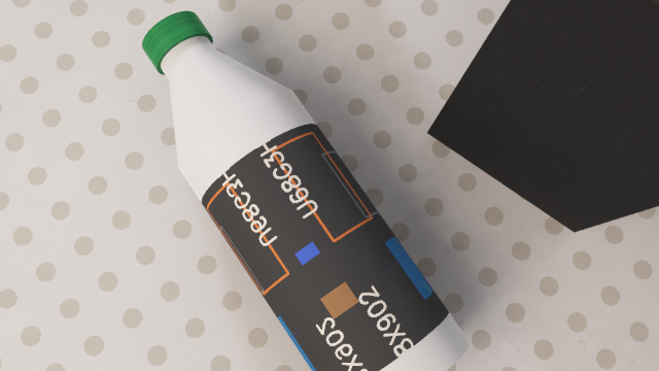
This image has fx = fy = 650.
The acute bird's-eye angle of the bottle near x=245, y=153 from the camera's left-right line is 56°.
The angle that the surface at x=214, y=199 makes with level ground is 55°.
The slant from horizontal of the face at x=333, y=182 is 38°.
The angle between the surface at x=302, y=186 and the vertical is 77°.
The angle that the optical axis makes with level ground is 79°.
